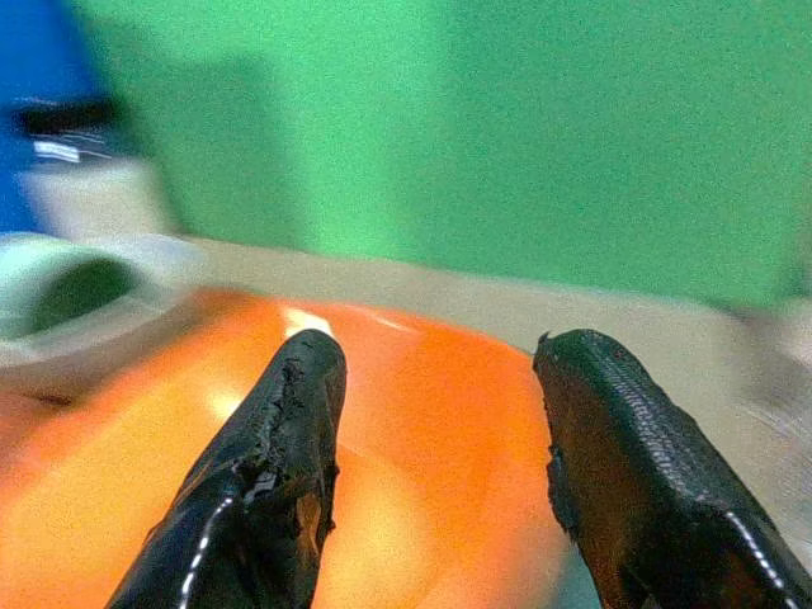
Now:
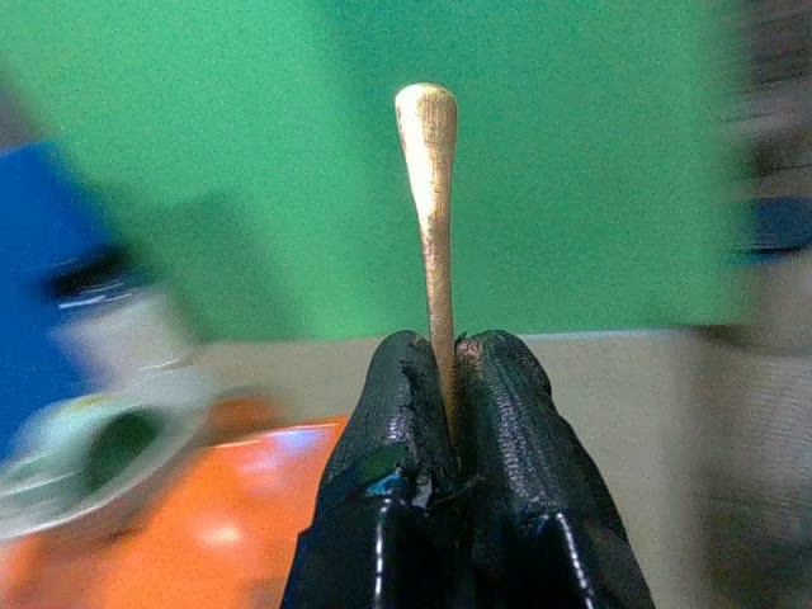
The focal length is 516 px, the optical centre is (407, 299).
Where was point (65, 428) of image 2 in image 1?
[19, 260]
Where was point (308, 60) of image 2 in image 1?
out of view
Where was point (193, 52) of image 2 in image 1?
out of view
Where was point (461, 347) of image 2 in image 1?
on the gripper
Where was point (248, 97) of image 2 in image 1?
out of view
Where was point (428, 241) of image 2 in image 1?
moved
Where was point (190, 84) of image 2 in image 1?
out of view
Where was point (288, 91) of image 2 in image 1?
out of view
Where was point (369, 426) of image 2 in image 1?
on the gripper
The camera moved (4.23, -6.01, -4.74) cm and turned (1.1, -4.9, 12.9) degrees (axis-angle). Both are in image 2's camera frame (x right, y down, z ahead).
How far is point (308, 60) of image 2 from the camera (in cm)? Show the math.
In image 1: out of view, so can't triangulate
Estimated depth ≈ 35.8 cm
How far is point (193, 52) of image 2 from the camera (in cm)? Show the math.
In image 1: out of view, so can't triangulate
Estimated depth ≈ 39.6 cm
